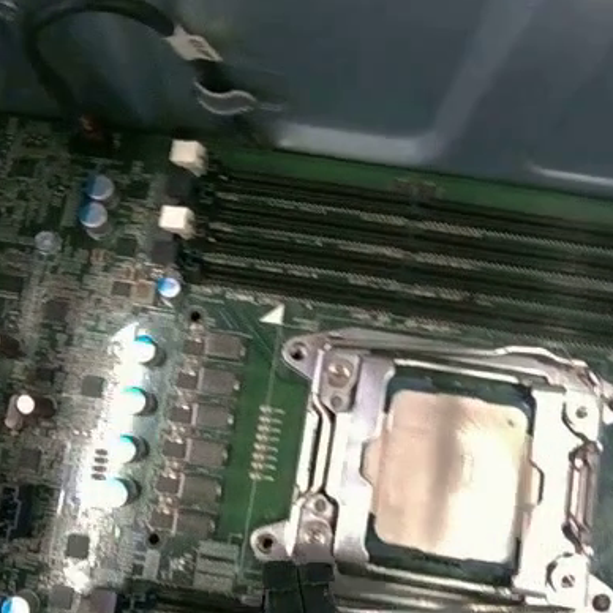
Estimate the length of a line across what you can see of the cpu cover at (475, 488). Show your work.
Actual size ≈ 8.3 cm
Endpoints: (297, 469), (594, 501)
Size in pixels = √((594 − 297)² + (501 − 469)²) = 299 px
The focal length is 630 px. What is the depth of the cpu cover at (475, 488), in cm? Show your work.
Distance from the camera = focal length × actual size ÷ size in pixels = 630 × 8.3 ÷ 299 = 17.5 cm
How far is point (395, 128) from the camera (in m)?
0.184
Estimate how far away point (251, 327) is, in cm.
18.8
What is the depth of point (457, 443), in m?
0.174
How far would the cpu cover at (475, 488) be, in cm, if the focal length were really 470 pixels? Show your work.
Distance from the camera = focal length × actual size ÷ size in pixels = 470 × 8.3 ÷ 299 = 13.0 cm
